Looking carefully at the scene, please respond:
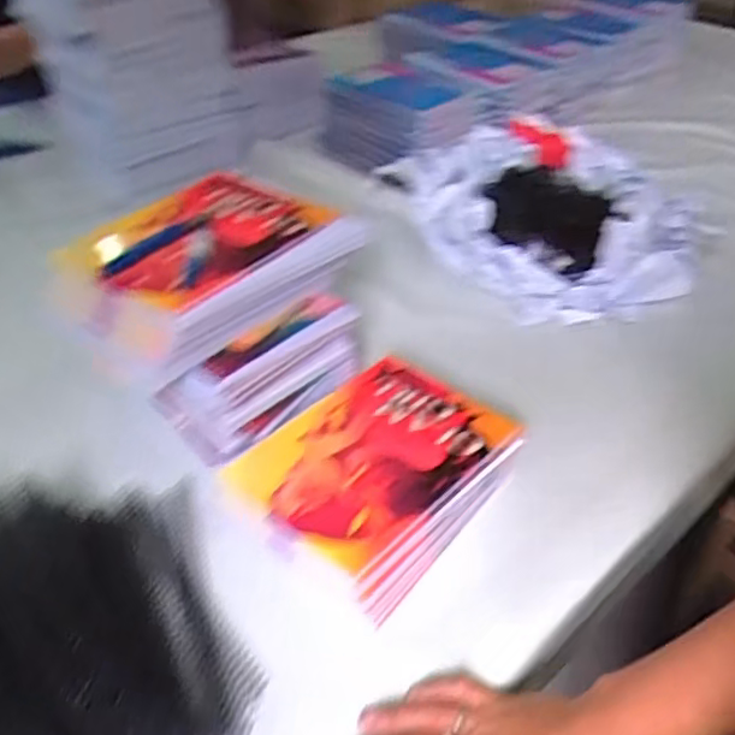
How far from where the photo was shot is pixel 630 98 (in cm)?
125.9

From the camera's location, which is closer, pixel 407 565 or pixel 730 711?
pixel 730 711

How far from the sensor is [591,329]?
2.505 ft

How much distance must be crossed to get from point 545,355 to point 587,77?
70.5cm

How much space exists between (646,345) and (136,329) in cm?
51.4

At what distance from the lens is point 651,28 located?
1357 mm

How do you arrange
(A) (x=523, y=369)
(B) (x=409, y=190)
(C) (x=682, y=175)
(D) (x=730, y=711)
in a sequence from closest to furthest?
(D) (x=730, y=711) → (A) (x=523, y=369) → (B) (x=409, y=190) → (C) (x=682, y=175)

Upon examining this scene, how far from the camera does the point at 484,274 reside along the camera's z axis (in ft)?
2.644

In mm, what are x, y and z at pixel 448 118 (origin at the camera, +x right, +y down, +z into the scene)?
(112, -346, 999)

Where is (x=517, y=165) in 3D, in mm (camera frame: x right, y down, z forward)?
(181, -244, 867)

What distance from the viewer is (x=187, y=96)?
43.72 inches

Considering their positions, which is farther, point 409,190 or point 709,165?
point 709,165

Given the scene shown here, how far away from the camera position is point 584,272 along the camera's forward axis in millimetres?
785

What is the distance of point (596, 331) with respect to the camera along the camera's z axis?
76.2 centimetres

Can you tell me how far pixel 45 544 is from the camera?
50.0 centimetres

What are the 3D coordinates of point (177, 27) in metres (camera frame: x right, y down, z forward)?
(-0.270, -0.483, 1.025)

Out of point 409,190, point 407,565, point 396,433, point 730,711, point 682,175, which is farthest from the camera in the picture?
point 682,175

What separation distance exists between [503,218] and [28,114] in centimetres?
81.3

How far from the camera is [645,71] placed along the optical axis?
1.302 meters

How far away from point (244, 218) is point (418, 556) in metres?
0.311

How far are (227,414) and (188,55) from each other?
71.3 cm

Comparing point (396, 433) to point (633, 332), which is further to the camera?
point (633, 332)

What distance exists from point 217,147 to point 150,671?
31.16 inches
